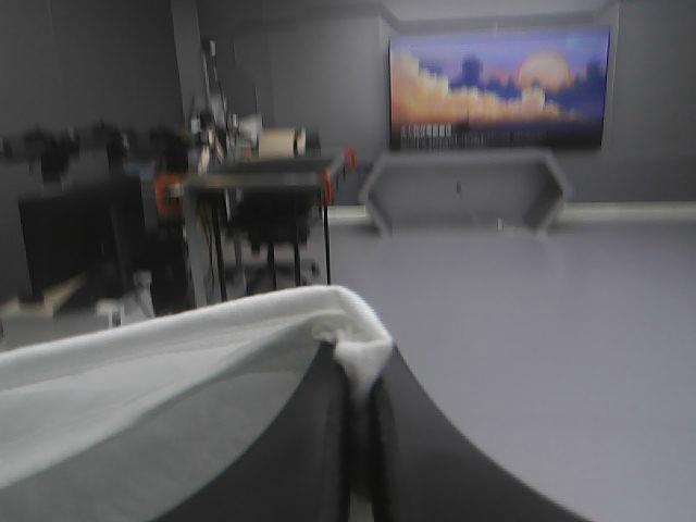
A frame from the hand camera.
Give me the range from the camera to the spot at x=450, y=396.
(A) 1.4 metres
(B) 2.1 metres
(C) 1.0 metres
B
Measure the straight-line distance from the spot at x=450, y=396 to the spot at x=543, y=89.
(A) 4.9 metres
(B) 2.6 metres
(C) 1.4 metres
B
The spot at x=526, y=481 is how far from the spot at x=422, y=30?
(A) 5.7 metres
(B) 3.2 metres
B
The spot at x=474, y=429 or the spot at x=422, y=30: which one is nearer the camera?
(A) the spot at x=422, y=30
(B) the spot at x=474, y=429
B
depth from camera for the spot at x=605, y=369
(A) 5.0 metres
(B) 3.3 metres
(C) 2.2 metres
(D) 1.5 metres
C
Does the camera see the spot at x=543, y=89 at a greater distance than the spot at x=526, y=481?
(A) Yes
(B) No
A
